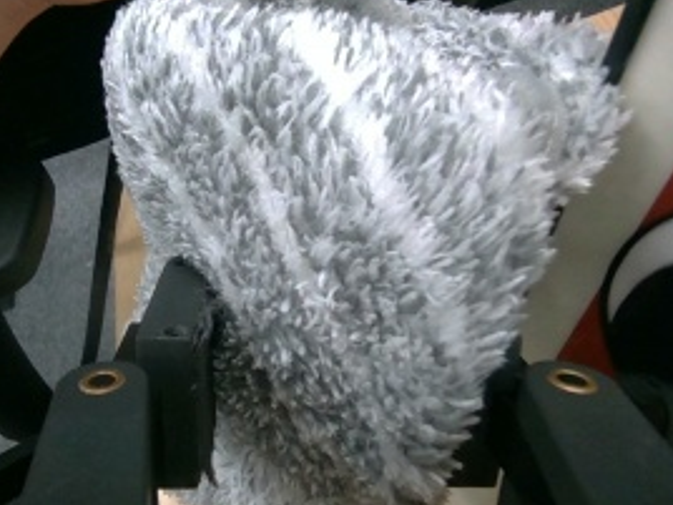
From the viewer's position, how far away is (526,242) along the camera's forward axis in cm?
7.2

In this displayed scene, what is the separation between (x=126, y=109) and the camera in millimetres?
79

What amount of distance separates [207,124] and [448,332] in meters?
0.04

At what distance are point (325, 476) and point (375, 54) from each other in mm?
63

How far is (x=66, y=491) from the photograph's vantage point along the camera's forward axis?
1.94 inches

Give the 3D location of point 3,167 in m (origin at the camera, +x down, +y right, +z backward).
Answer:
(-0.044, -0.168, -0.256)

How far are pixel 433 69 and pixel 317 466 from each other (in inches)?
2.39

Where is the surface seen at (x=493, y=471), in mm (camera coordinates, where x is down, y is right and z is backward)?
(32, 23, -83)

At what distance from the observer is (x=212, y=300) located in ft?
0.28

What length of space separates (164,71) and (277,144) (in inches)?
0.78

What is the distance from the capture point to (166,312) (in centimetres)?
7.7

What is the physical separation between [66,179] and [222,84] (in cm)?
147.5

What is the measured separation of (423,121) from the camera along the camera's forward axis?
0.07 metres

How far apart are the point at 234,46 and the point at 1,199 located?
0.734ft

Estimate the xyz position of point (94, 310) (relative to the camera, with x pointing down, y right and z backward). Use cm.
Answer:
(3.7, -15.3, -32.8)

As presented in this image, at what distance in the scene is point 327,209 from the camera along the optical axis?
0.07 m

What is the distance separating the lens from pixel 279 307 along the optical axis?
7.9 centimetres

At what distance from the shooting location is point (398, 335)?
0.08 metres
